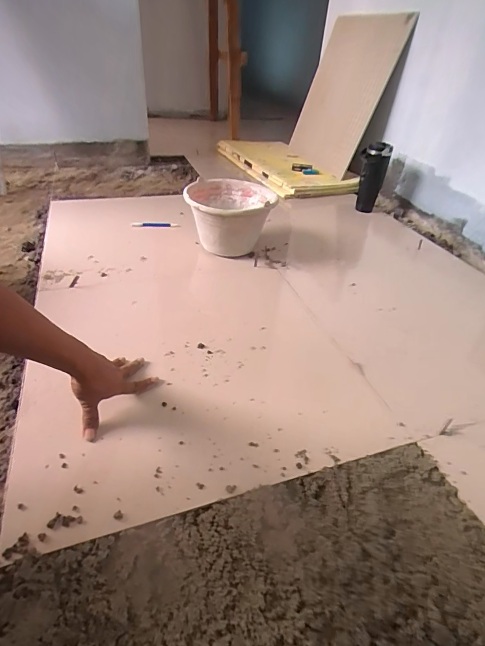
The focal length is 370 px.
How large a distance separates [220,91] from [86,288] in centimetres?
164.7

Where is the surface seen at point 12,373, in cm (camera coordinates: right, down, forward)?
(-44.0, 9.6, 70.8)

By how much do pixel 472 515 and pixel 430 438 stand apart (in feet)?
0.40

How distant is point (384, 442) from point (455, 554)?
16.6 cm

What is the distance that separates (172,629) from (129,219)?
107.8cm

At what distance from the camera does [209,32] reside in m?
1.80

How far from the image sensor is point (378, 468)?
1.835ft

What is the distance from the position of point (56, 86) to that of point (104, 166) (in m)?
0.31

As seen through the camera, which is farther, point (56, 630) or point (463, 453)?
point (463, 453)

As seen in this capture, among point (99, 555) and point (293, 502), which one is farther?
point (293, 502)

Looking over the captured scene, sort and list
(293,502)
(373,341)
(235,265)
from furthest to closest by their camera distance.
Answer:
1. (235,265)
2. (373,341)
3. (293,502)

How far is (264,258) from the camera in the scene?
106.9cm

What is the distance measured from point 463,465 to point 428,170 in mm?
1174

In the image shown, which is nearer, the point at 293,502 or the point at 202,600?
the point at 202,600

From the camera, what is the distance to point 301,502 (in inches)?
20.27

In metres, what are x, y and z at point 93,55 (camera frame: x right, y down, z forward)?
(-0.496, -0.894, 1.239)

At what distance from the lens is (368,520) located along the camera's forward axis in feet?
1.62

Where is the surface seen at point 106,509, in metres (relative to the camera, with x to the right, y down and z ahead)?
(-0.178, 0.243, 0.485)

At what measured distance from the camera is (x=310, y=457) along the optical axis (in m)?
0.56

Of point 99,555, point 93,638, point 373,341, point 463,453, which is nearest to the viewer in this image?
point 93,638

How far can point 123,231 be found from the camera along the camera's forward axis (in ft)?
3.81

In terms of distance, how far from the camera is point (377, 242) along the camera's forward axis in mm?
1281

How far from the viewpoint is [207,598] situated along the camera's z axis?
0.42 meters
